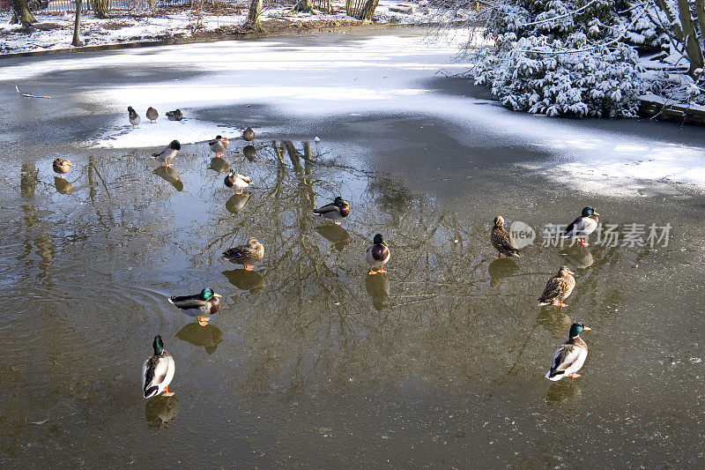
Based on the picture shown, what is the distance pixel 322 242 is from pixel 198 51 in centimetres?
2165

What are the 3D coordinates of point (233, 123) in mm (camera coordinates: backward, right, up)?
(-15039, -2980, 2771)

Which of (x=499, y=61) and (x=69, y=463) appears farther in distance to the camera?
(x=499, y=61)

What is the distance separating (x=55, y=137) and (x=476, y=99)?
457 inches

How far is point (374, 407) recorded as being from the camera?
5.30 m

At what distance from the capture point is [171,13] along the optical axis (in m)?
37.2

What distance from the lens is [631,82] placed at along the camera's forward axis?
15.8 metres

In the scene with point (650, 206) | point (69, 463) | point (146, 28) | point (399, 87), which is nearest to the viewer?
point (69, 463)

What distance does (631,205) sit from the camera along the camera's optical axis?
9.94 metres

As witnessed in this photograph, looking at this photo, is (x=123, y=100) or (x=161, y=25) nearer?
(x=123, y=100)

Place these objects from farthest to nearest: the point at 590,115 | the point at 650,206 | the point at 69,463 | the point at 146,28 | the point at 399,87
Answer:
the point at 146,28
the point at 399,87
the point at 590,115
the point at 650,206
the point at 69,463

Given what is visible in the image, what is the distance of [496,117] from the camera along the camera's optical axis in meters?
15.9

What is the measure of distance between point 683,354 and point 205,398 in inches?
185

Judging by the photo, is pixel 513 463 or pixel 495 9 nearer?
pixel 513 463

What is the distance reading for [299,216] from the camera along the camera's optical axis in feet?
30.9

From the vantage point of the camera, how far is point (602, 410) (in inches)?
209

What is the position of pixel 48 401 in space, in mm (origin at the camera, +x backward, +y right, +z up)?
(-5348, -2702, -1478)

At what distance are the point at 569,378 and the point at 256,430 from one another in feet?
9.72

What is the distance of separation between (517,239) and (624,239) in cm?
155

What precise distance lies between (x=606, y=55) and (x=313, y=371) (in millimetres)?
14074

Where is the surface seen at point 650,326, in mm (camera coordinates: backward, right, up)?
(-6531, 3233, -993)

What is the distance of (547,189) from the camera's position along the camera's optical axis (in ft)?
35.1

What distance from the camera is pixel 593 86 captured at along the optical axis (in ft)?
52.3
